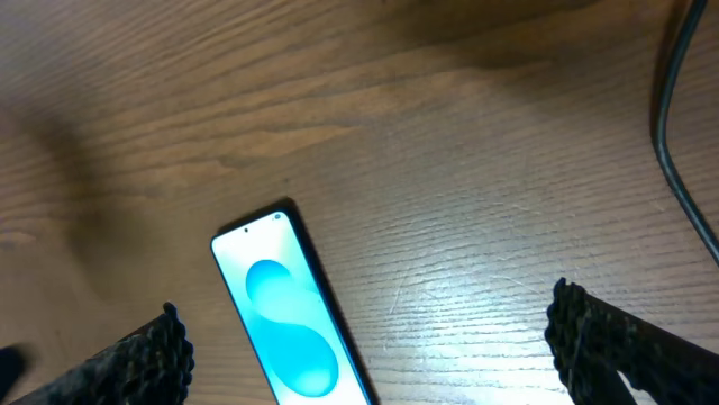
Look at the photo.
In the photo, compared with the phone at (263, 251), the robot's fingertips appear lower.
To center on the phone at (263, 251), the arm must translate left.
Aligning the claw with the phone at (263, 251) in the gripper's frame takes 63 mm to the left and 61 mm down.
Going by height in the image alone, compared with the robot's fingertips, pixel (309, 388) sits lower.
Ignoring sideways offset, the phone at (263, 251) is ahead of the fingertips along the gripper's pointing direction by 136 mm.
